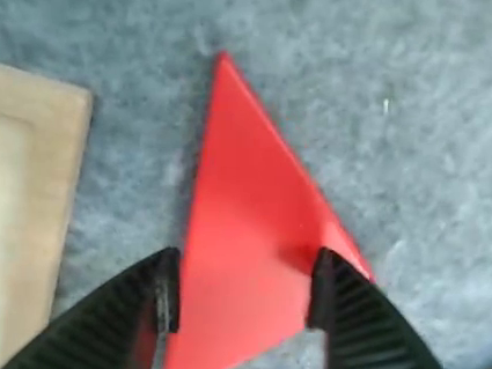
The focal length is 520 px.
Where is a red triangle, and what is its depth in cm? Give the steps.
Position in the image: (249, 236)
Endpoints: (186, 228), (361, 257)
Size in the image = √((361 − 186)² + (257 − 228)²) = 177 px
Real size ≈ 4.5 cm
Depth = focal length × real size / size in the image = 520 × 4.5 / 177 = 13.2 cm
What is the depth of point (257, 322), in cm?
13.5
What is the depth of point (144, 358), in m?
0.099
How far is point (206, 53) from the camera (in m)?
0.121
